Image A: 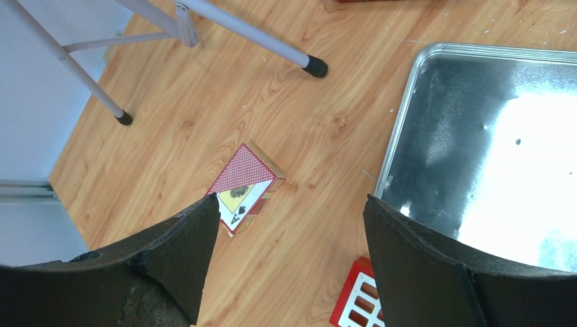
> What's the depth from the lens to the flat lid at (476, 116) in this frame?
26.3 centimeters
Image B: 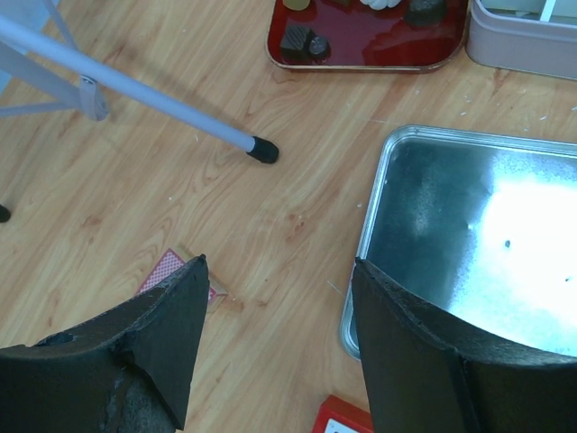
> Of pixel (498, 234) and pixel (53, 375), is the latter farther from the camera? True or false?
false
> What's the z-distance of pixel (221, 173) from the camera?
36.7 centimeters
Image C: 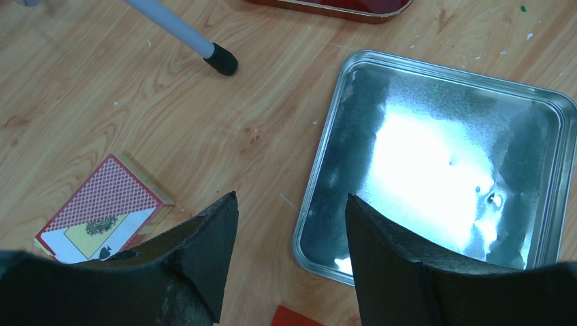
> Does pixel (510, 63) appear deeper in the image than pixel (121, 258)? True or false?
true
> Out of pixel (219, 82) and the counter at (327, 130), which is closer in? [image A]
the counter at (327, 130)
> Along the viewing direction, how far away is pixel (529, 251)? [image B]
27.4 centimeters
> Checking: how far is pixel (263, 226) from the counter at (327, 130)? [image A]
13.6 centimeters
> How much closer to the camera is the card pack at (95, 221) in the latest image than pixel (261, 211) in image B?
11.5 centimeters
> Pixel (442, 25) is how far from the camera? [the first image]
28.4 centimeters
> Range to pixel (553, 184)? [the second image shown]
27.6 centimeters
